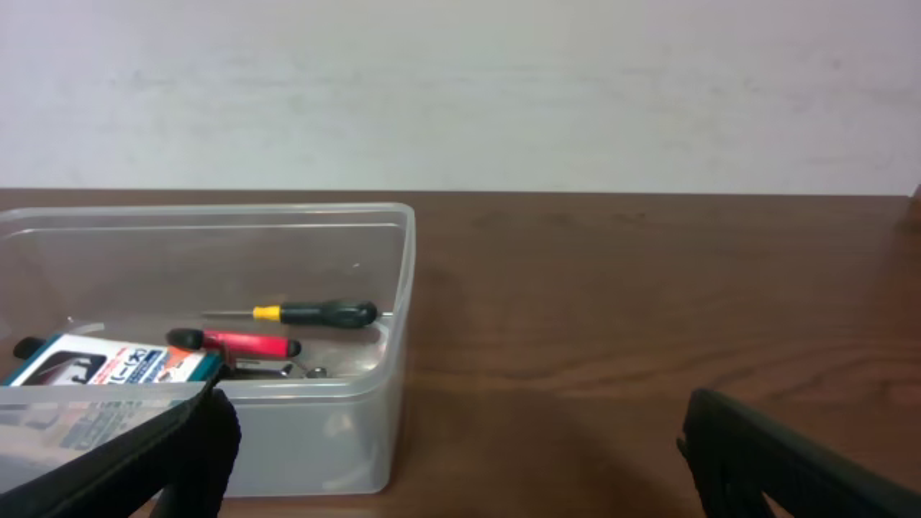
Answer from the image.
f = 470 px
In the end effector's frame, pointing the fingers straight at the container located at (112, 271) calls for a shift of 0.270 m left and 0.089 m down.
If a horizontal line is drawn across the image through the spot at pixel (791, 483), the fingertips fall above it.
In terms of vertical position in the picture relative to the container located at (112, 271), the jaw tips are further down.
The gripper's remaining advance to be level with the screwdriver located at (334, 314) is 0.245 m.
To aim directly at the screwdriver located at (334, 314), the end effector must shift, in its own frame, down.
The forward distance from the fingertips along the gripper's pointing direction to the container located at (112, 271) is 0.250 m.
